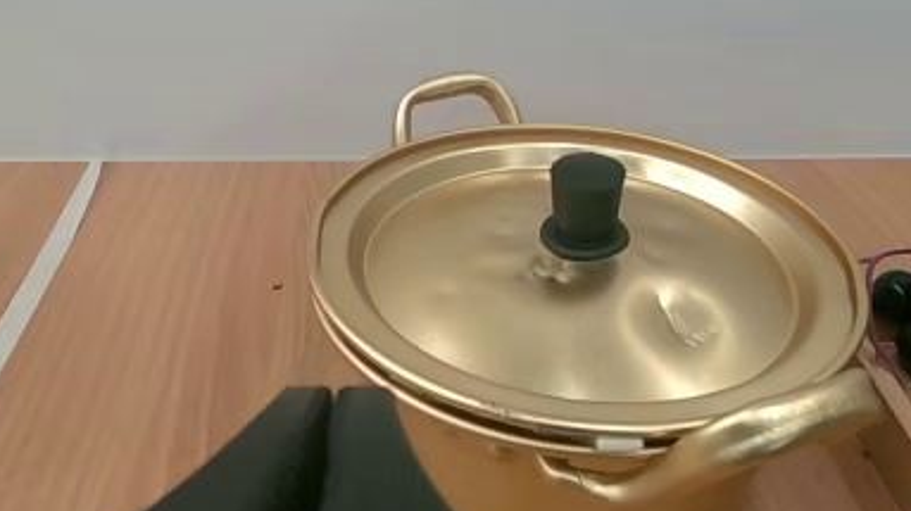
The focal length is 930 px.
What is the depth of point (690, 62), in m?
0.48
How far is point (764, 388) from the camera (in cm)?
23.3
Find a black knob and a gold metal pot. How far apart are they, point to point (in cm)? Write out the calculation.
Black knob: pixel (586, 229), depth ≈ 27.7 cm
Gold metal pot: pixel (605, 319), depth ≈ 25.8 cm
Difference across the image ≈ 2.5 cm
Depth difference = 27.7 - 25.8 = 1.9 cm
Straight-line distance = √(difference across the image² + depth difference²) = √(2.5² + 1.9²) = 3.1 cm
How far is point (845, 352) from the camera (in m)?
0.25
